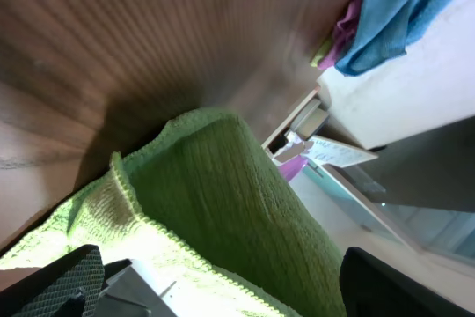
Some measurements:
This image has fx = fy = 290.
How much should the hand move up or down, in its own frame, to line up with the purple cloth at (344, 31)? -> 5.8 cm up.
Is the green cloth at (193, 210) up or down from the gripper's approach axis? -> Down.
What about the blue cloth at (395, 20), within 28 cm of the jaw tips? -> No.
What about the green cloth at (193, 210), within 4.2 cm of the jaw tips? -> No.
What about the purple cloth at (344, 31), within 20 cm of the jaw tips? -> No.
